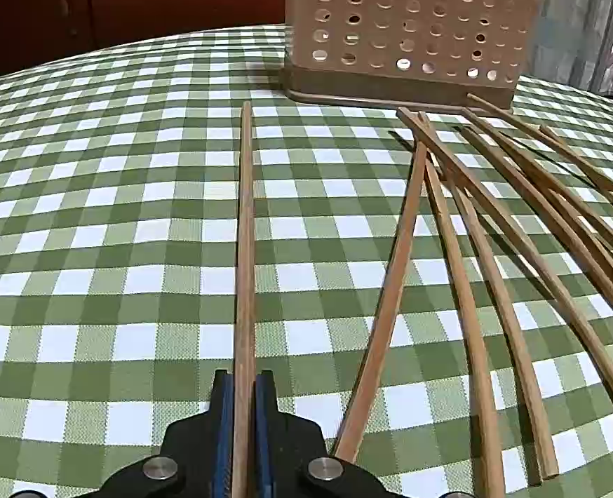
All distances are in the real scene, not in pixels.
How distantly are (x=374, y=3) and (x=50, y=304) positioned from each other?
0.245 m

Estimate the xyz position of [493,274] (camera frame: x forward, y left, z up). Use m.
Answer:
(0.171, -0.080, -0.010)

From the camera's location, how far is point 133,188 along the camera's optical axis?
0.651 ft

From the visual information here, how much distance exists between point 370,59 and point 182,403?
9.47 inches

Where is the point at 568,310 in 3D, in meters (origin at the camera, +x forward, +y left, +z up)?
(0.162, -0.116, -0.024)

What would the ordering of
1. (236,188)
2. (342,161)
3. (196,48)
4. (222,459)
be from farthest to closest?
(196,48) > (342,161) > (236,188) > (222,459)

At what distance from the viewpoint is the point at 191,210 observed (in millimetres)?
190

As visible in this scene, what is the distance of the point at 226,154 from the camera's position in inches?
8.93

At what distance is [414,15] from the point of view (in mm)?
245

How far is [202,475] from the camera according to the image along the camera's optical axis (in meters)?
0.073

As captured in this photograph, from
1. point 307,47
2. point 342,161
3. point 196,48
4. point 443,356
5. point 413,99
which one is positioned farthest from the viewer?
point 196,48

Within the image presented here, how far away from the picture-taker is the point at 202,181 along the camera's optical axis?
206 millimetres

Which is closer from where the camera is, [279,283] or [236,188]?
[279,283]

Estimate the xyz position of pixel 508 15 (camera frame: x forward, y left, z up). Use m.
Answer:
(0.250, -0.149, 0.165)

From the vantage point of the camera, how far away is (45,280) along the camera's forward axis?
0.150 metres

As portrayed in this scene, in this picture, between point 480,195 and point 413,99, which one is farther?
point 413,99

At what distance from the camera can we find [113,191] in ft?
0.644

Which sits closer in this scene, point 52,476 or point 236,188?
point 52,476

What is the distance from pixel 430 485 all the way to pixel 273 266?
9.9 cm

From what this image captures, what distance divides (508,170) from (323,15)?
5.78 inches

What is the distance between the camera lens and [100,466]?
0.103 meters

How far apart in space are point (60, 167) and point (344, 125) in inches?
6.71

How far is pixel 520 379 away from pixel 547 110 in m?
0.311
